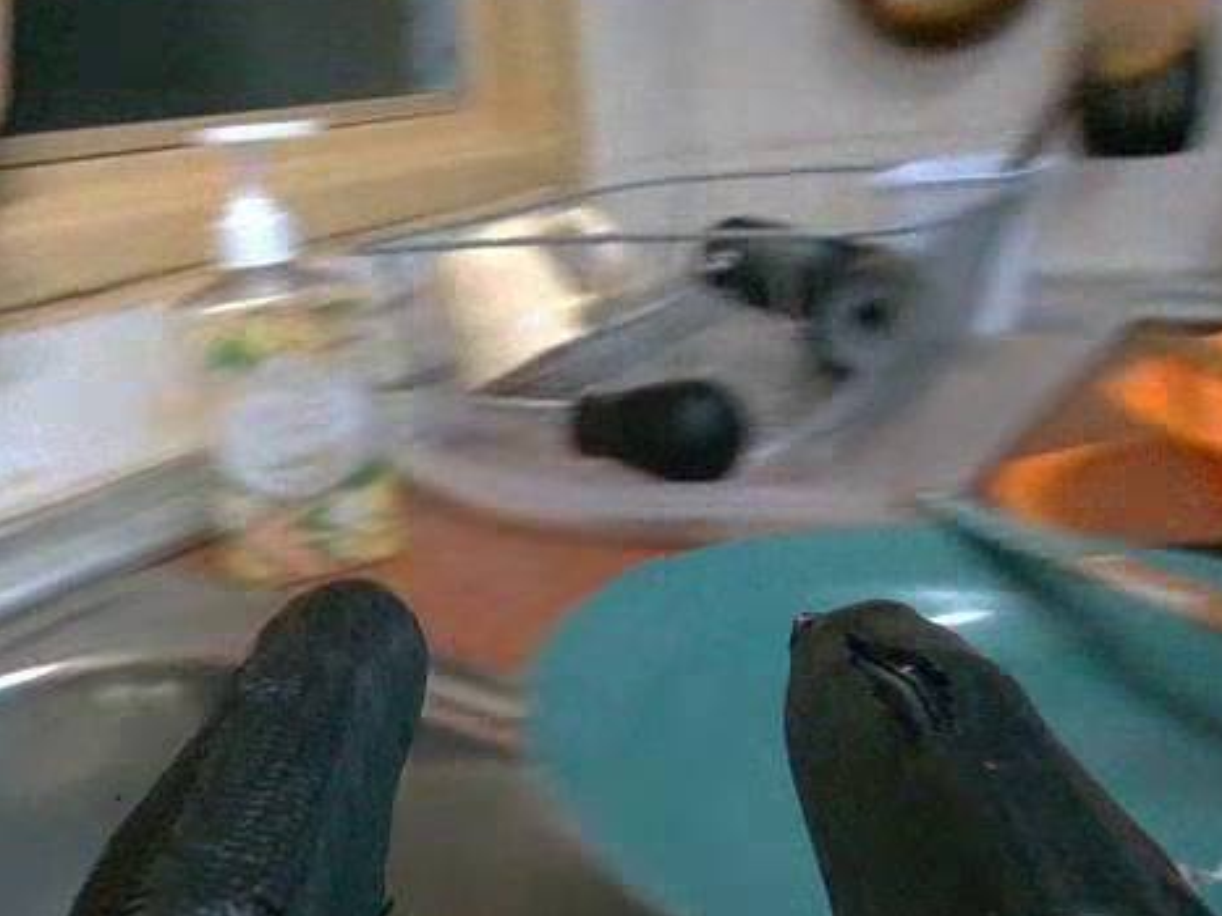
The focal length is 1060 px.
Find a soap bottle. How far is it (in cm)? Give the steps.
Location: (278, 333)
Edge pixels: (201, 365), (366, 337)
Span in the image = √((366 - 201)² + (365 - 337)²) = 167 px
True span ≈ 6.7 cm
Depth = focal length · true span / span in the image = 1060 · 6.7 / 167 = 42.5 cm
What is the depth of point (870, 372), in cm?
55.8
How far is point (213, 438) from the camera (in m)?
0.42
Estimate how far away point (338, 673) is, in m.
0.08
